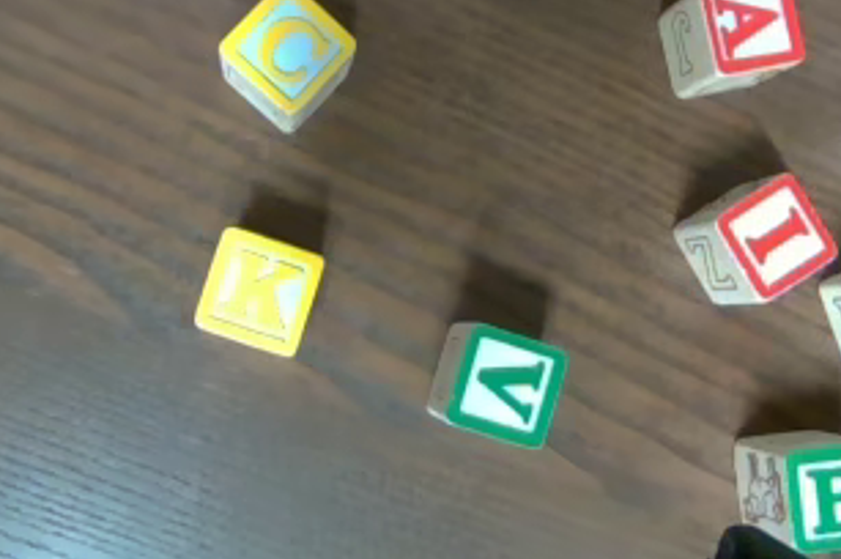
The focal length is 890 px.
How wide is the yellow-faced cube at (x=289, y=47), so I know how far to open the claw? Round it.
0.03 meters
